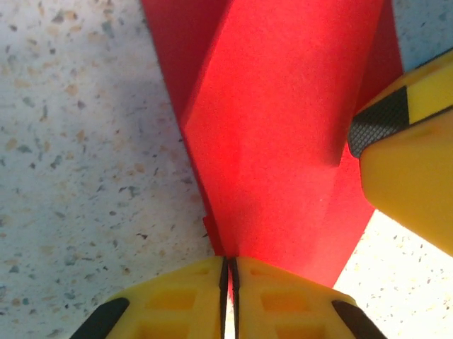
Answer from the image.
(1) does the red sheet seen at (283, 127) fall within 30 mm of gripper tips
(yes/no)
Solution: no
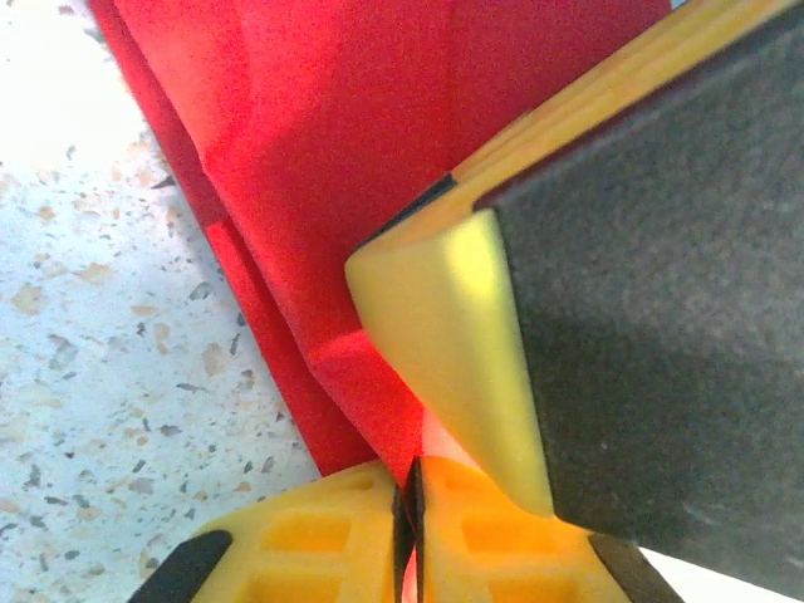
(2) does the paper seen at (102, 353) fall within 20 mm of gripper tips
(yes/no)
Solution: no
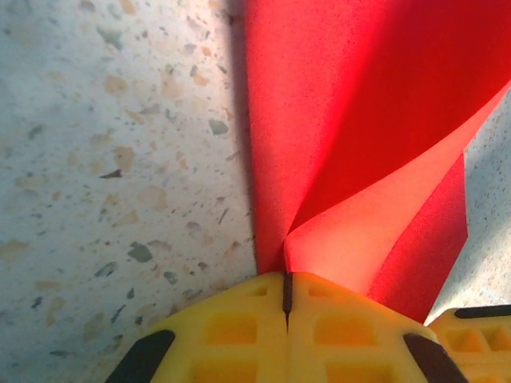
(3) does the paper seen at (357, 76) fall within 40 mm of gripper tips
(yes/no)
Solution: no
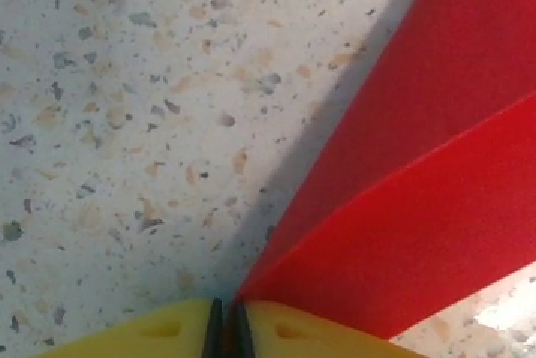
(4) does the red sheet seen at (491, 129) fall within 100 mm of gripper tips
(yes/no)
Solution: yes
